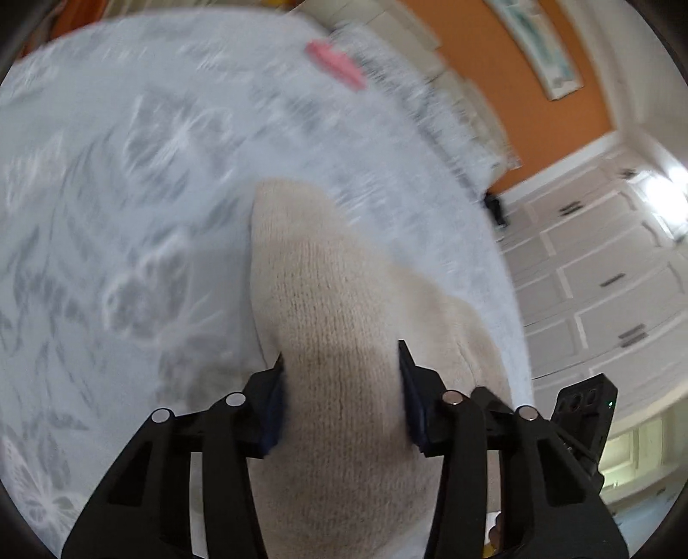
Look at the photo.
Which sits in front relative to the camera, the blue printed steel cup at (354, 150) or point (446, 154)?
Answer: I don't see any blue printed steel cup in this image.
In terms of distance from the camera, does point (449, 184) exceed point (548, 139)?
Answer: No
